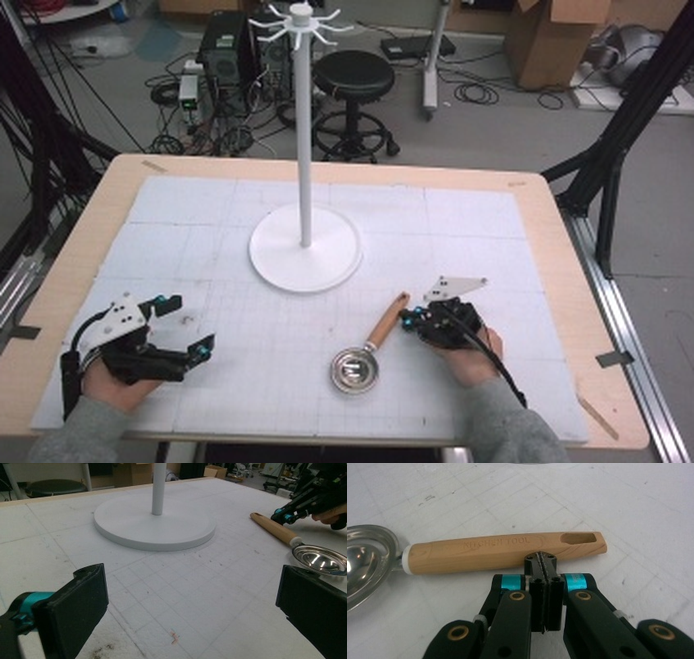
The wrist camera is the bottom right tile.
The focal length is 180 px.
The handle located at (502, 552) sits 105 millimeters from the camera.
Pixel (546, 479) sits 158 millimeters from the camera.
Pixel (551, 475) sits 160 millimeters from the camera.
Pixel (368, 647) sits 98 millimeters from the camera.
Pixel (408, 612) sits 106 millimeters from the camera.
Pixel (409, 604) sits 109 millimeters from the camera.
